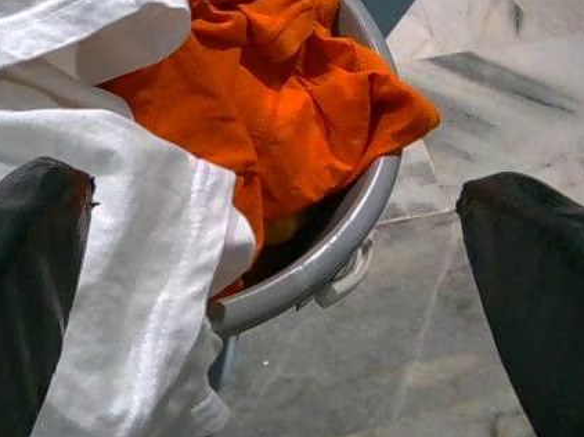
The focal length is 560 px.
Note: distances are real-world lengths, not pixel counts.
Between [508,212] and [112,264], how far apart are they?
5.25 inches

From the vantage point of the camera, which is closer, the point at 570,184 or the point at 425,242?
the point at 425,242

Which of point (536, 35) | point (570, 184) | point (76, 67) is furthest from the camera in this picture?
point (536, 35)

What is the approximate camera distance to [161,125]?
10.27 inches

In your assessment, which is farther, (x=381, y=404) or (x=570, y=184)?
(x=570, y=184)

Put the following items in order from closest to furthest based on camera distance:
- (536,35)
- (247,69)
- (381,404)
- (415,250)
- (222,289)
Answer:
(222,289)
(247,69)
(381,404)
(415,250)
(536,35)

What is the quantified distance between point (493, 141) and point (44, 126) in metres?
1.04

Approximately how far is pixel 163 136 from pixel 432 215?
798 mm

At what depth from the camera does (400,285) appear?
92.9cm

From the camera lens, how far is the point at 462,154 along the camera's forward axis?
3.523 feet

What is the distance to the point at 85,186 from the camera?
0.10 m

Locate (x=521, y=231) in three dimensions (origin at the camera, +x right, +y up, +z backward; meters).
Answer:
(0.033, -0.002, -0.087)

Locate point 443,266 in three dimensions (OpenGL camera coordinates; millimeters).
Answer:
(246, -77, -963)

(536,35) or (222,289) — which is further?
(536,35)

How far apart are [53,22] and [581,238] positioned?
178 millimetres

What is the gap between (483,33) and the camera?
123.5 centimetres

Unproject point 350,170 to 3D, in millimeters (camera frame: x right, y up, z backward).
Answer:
(32, 27, -314)

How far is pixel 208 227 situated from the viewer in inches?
8.61

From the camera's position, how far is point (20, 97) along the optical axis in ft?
0.60

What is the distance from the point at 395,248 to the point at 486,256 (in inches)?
34.13

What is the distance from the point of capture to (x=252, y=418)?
786mm

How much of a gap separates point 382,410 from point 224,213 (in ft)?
2.25

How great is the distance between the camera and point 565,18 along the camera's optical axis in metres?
1.33
